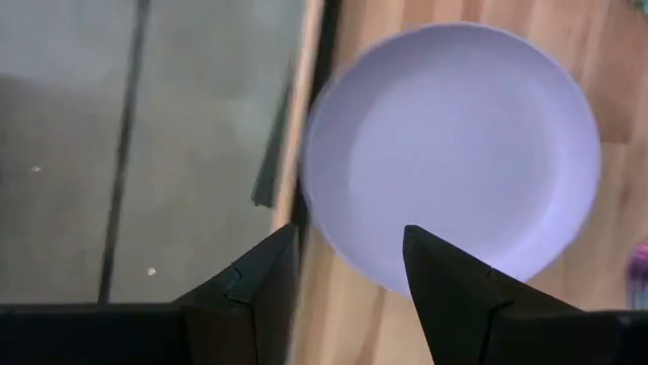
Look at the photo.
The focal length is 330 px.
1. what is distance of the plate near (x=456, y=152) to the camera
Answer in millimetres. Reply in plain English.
The plate near (x=456, y=152) sits about 321 millimetres away.
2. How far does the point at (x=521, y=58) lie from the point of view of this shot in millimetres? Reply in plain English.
282 millimetres from the camera.
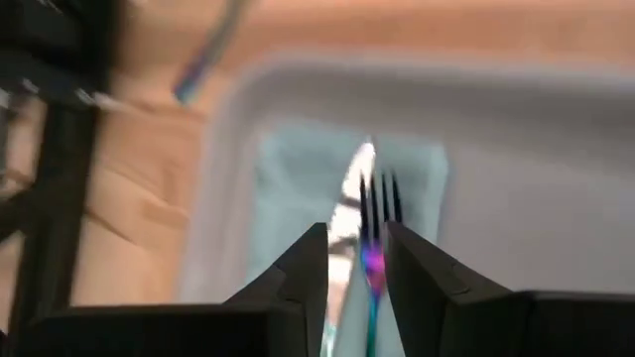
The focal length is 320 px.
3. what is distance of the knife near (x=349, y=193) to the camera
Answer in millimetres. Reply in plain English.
The knife near (x=349, y=193) sits about 192 millimetres away.
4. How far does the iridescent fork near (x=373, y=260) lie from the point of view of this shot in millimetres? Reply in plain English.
185 millimetres from the camera.
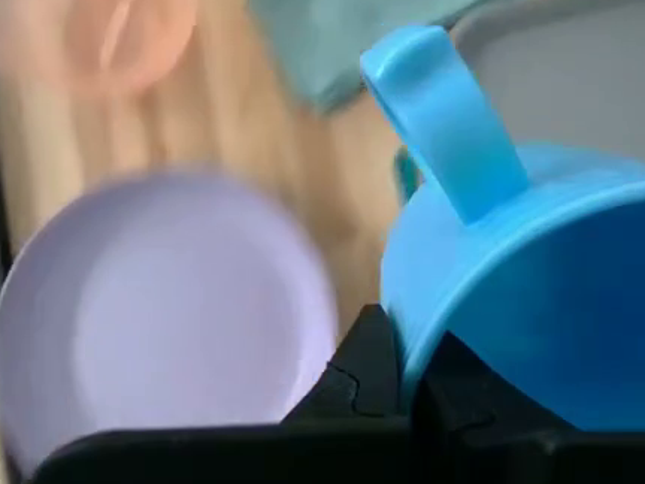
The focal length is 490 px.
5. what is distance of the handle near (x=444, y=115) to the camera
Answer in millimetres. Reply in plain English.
The handle near (x=444, y=115) sits about 76 millimetres away.
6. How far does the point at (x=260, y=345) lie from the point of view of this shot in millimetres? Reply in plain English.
375 millimetres from the camera.
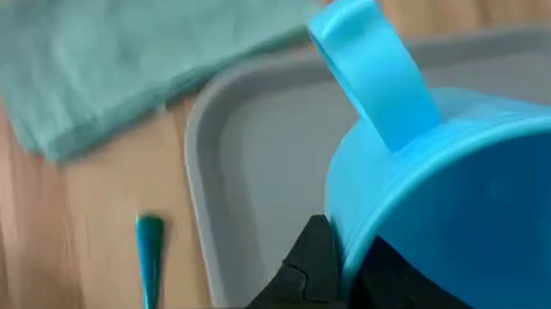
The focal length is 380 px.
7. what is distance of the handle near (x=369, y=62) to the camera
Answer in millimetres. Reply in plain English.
The handle near (x=369, y=62) sits about 77 millimetres away.
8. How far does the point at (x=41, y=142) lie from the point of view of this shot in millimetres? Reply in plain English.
274 millimetres from the camera.
